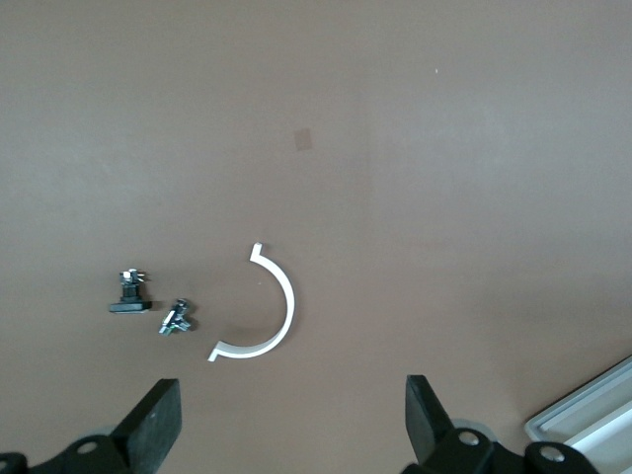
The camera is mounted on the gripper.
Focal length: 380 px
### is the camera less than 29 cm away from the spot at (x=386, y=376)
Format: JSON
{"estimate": false}

